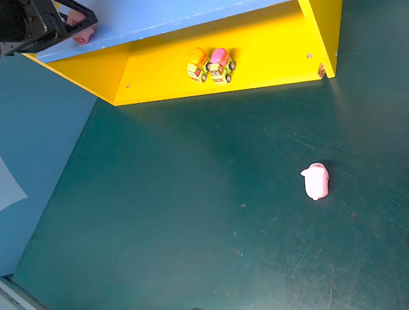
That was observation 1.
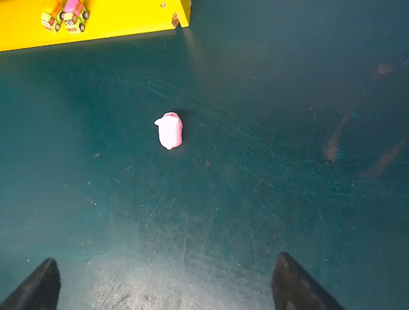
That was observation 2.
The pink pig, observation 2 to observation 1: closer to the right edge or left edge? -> right edge
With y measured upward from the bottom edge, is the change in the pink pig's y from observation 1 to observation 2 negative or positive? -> positive
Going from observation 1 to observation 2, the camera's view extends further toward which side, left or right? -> right
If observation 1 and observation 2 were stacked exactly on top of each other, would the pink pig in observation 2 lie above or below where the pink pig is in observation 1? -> above
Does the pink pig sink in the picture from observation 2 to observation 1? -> yes
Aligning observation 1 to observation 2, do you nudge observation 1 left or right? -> left
